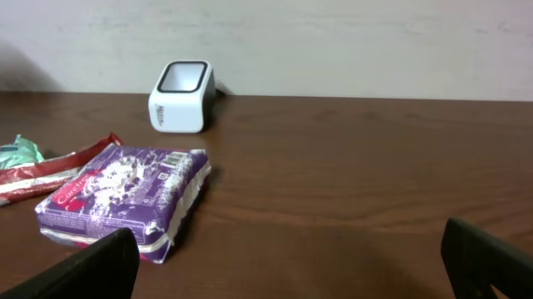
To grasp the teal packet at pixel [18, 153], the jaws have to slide left.
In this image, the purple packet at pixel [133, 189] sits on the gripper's left.
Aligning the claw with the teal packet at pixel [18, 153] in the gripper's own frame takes 33.4 centimetres to the left and 9.8 centimetres down.
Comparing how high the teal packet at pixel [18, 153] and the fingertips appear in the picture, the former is higher.
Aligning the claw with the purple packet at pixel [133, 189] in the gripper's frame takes 14.2 centimetres to the left and 8.8 centimetres down.
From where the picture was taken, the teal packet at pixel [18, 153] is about 37.5 centimetres away.
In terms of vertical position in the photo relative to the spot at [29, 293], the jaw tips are further up.
